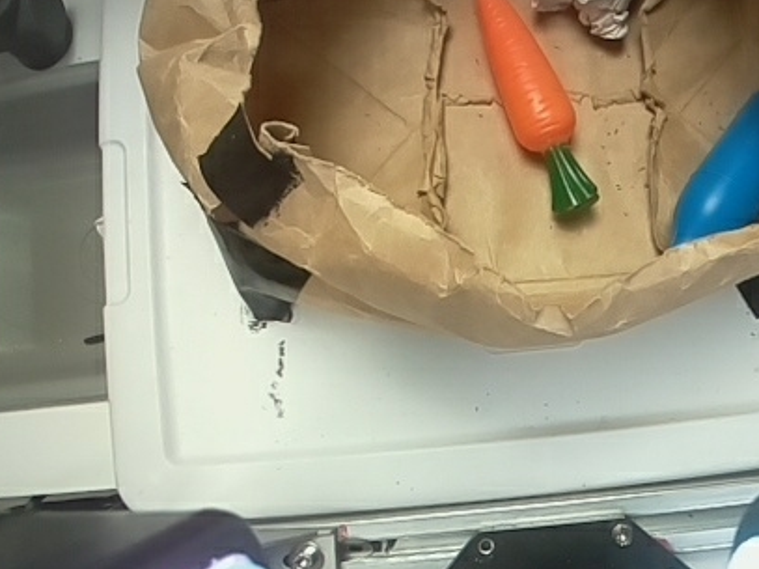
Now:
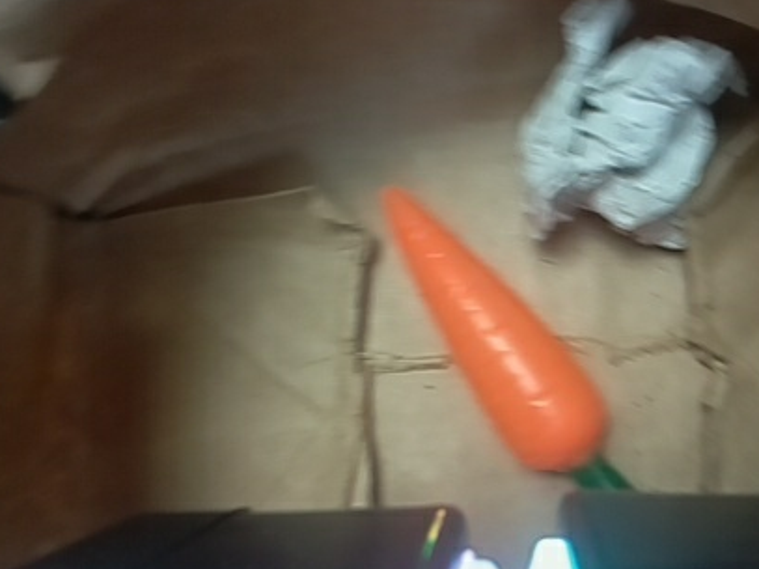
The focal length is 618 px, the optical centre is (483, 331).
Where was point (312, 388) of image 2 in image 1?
[405, 112]
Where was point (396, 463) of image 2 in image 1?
[457, 159]
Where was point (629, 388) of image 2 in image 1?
[603, 122]
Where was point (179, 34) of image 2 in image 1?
out of view
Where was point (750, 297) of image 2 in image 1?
[678, 71]
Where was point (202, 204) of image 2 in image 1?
out of view
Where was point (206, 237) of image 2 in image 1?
[338, 16]
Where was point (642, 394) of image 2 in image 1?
[611, 126]
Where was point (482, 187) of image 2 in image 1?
out of view
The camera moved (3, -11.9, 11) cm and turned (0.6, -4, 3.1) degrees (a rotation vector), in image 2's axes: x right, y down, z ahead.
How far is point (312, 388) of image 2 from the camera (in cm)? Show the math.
In image 1: (405, 112)
Lens distortion: small
With the camera's turn undone = (405, 112) rotated by (-0.6, 4, -3.1) degrees = (437, 124)
Parallax in y = 124 - 388 = -264 px
Pixels from centre = 124 - 331 = -207 px
Depth = (focal length * move down - pixels from centre * move ahead) / parallax = (618 * (-11.9) - (-207) * 11) / (-264) = (-7354.2 - (-2277)) / (-264) = -5077.2 / (-264) = 19.2 cm
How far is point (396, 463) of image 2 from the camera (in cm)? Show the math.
In image 1: (457, 159)
Lens distortion: small
With the camera's turn undone = (457, 159) rotated by (-0.6, 4, -3.1) degrees = (491, 167)
Parallax in y = 167 - 463 = -296 px
Pixels from centre = 167 - 331 = -164 px
Depth = (focal length * move down - pixels from centre * move ahead) / parallax = (618 * (-11.9) - (-164) * 11) / (-296) = (-7354.2 - (-1804)) / (-296) = -5550.2 / (-296) = 18.8 cm
